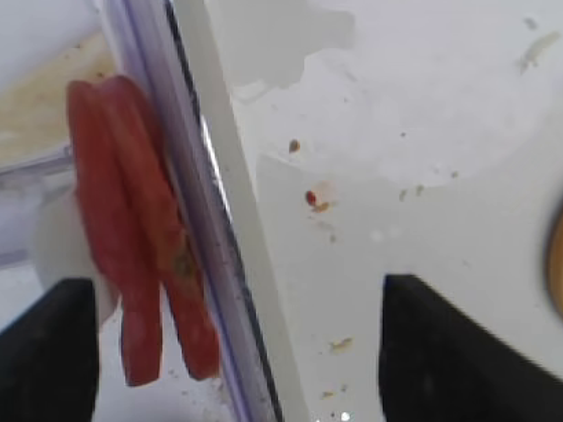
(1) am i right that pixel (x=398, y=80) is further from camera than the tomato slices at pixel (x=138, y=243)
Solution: yes
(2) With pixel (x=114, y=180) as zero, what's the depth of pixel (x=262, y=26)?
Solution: Roughly 3 centimetres.
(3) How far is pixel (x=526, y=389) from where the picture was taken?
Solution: Close to 8 centimetres.
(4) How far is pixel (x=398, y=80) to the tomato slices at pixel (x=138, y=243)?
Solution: Close to 10 centimetres.
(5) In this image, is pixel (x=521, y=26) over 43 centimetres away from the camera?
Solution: no
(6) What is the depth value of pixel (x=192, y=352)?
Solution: That's 19 centimetres.
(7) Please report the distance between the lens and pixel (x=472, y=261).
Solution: Maybe 25 centimetres.
